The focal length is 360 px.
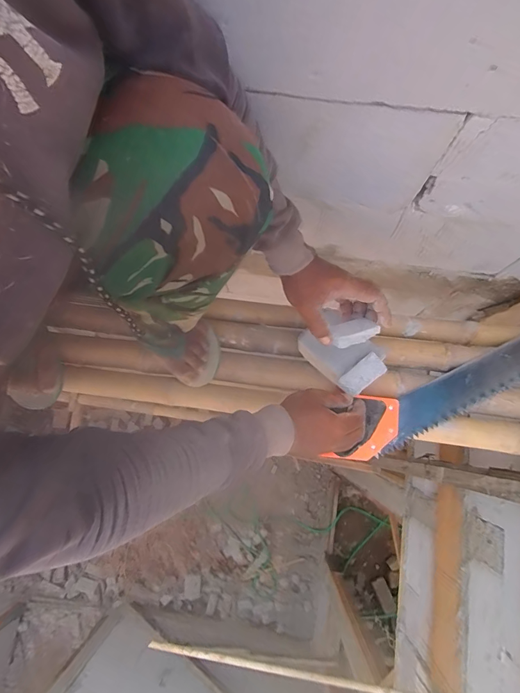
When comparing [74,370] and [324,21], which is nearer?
[324,21]

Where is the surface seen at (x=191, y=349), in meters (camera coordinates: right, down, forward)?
(-0.125, 0.005, 0.669)

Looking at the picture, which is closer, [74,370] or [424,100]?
[424,100]

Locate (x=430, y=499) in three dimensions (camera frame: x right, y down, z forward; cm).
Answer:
(72.5, 65.1, 155.3)

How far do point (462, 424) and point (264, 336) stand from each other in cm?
39.9

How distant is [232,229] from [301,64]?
0.268 m

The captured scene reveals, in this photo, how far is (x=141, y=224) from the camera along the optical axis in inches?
9.92

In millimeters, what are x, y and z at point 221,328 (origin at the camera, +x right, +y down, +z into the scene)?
(-76, -36, 715)

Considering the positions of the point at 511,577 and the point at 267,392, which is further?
the point at 511,577

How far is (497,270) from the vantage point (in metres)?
0.798

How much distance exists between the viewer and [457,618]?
1.213 m

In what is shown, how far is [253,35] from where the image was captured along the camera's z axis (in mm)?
380

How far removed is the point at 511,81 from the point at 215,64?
1.062 feet

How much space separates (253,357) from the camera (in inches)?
27.89

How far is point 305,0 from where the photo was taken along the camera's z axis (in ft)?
1.120

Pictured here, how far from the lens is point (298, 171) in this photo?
1.898 ft

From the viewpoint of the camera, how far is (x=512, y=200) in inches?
22.60

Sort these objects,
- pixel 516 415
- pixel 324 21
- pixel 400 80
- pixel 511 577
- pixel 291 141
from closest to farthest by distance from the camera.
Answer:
1. pixel 324 21
2. pixel 400 80
3. pixel 291 141
4. pixel 516 415
5. pixel 511 577

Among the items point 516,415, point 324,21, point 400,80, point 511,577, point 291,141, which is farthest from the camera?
point 511,577

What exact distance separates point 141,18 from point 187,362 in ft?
1.617

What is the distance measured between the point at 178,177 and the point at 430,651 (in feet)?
6.069

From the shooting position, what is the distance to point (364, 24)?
353mm

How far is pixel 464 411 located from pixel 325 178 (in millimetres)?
478
